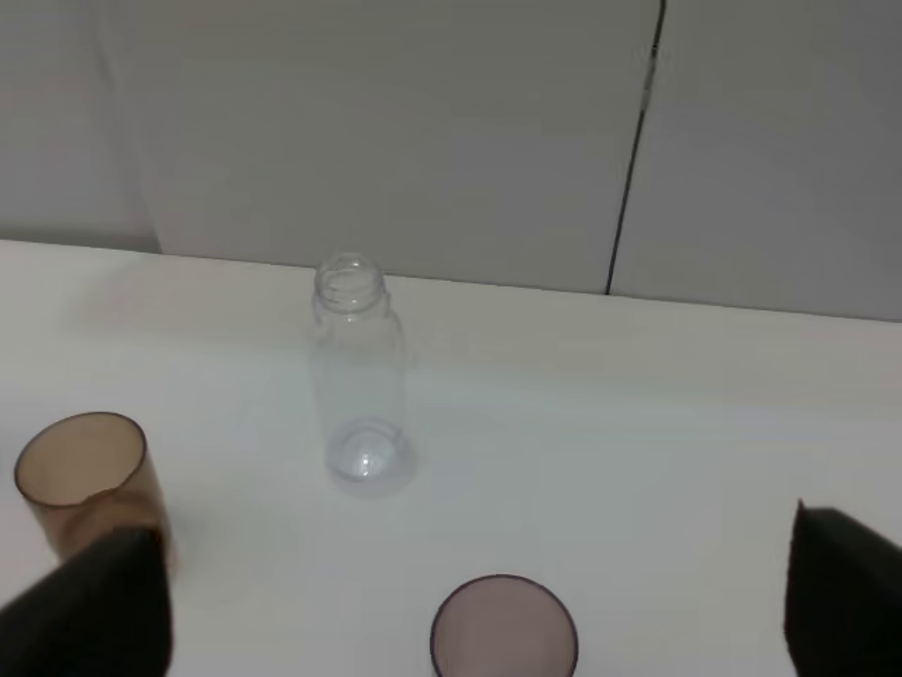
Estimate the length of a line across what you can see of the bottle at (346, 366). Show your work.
Physical size ~ 5.7 cm
Opposite edges: (312, 367), (403, 365)
Apparent size = sqrt((403 - 312)**2 + (367 - 365)**2) = 91 px
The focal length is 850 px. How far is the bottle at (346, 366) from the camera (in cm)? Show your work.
Depth = focal length * physical size / apparent size = 850 * 5.7 / 91 = 53.2 cm
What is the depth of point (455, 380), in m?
0.645
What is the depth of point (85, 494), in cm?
49.8
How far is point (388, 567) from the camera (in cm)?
52.0
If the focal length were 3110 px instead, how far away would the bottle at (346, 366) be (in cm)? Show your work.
Depth = focal length * physical size / apparent size = 3110 * 5.7 / 91 = 194.8 cm
